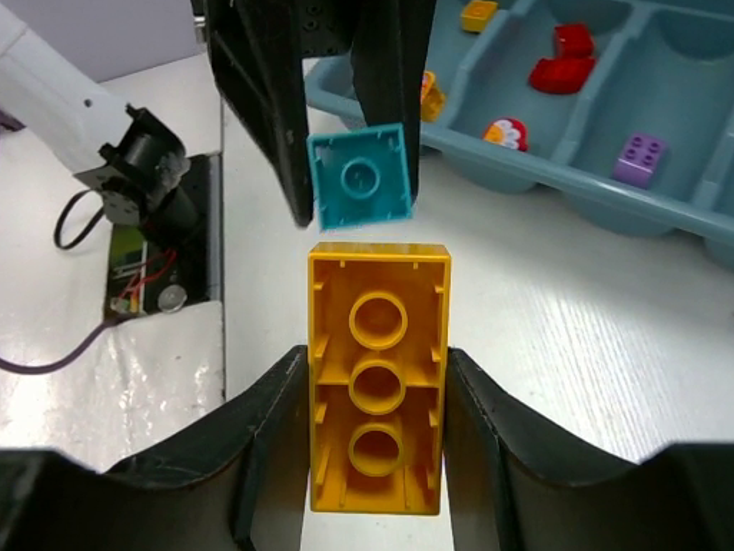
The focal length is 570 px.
the orange-yellow brick seen at x=379, y=375 distance from viewpoint: 13.3 centimeters
sensor-to-point at x=311, y=233 distance: 57.8 centimeters
closer one (the point at x=415, y=23, the point at x=42, y=362): The point at x=415, y=23
point-to-point distance the orange-yellow brick seen at x=379, y=375–the point at x=524, y=457: 6.1 centimeters
d(the point at x=484, y=384, the point at x=670, y=201): 36.4 centimeters
the point at x=238, y=100 depth: 22.1 centimeters
measured depth of the point at x=484, y=384: 11.1 centimeters
